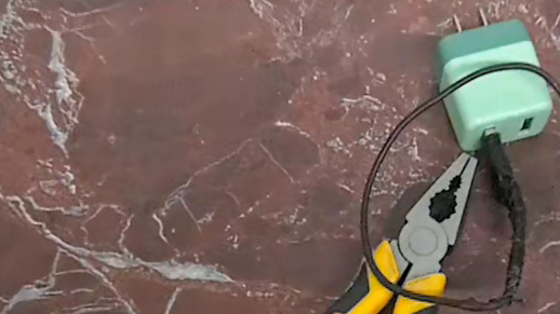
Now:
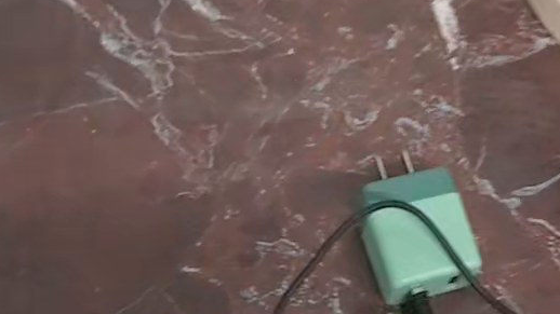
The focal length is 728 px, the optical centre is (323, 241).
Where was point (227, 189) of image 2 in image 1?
[315, 53]
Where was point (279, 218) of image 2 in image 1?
[363, 77]
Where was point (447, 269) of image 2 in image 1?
[517, 113]
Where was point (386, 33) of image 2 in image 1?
out of view
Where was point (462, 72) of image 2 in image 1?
out of view
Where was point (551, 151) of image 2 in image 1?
out of view
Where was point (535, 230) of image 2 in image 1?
out of view
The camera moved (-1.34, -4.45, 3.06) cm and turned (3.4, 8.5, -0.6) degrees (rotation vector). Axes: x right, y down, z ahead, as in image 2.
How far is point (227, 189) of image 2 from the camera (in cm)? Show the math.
Same point in image 1: (315, 53)
Lens distortion: small, but non-square pixels can throw off triangulation
Depth by eye ~ 33.2 cm
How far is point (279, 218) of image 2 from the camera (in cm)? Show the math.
Same point in image 1: (363, 77)
Lens distortion: small, but non-square pixels can throw off triangulation
Depth by eye ~ 32.8 cm
